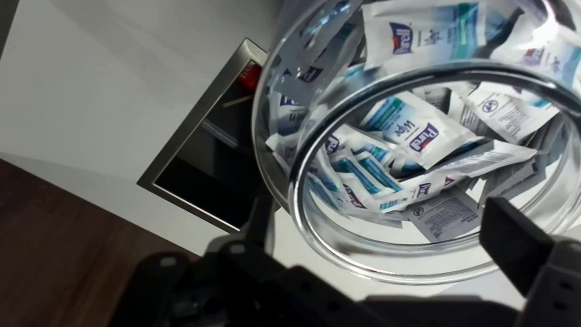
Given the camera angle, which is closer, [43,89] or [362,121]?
[362,121]

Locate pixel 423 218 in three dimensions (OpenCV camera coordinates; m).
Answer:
(0.110, 0.045, 0.315)

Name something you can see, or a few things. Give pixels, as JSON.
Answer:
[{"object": "glass container", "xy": [357, 251]}]

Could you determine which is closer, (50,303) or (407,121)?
(407,121)

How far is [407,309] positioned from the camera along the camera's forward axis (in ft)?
0.298

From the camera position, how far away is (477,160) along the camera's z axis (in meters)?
0.255

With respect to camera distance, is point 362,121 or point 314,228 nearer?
point 314,228

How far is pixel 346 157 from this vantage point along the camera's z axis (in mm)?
256

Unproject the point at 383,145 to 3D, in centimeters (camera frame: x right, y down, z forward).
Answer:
(6.0, -1.2, 24.8)

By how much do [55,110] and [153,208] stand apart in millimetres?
191

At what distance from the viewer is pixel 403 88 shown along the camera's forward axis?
16.3cm

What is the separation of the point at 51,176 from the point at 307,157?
0.520 metres

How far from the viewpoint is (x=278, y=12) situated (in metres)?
0.399

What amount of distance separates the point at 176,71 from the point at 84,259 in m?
0.304

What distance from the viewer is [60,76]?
1.529 ft

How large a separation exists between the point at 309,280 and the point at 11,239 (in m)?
0.557

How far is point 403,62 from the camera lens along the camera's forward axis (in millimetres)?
173

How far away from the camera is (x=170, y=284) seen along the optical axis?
99 mm
